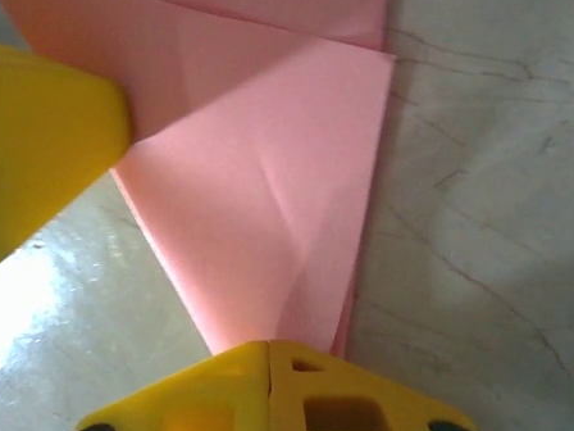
Please give the horizontal and the vertical move that line up the jaws with the paper at (256, 166).
(A) 0.00m left, 0.04m down
(B) 0.00m left, 0.04m up
(B) 0.00m left, 0.04m up
For this image, determine the depth of the paper at (256, 166).
(A) 0.05m
(B) 0.16m
(C) 0.09m
(D) 0.03m
(C) 0.09m
